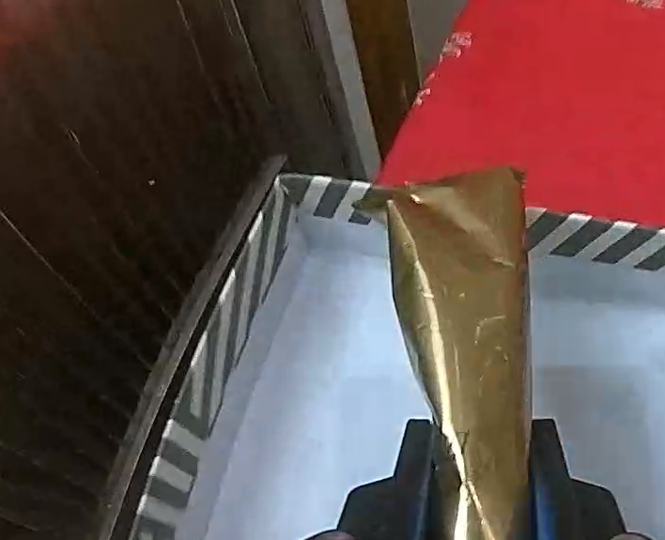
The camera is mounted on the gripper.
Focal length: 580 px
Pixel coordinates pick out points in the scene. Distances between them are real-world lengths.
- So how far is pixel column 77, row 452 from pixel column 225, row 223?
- roughly 226 mm
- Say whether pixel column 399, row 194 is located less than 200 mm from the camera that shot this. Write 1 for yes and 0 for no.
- 1
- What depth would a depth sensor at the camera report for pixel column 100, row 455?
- roughly 390 mm
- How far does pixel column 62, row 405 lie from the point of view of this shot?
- roughly 351 mm
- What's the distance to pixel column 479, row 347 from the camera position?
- roughly 104 mm
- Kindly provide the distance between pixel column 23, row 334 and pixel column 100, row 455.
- roughly 121 mm
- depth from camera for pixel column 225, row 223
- roughly 494 mm
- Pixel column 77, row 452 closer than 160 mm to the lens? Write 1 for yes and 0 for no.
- 0
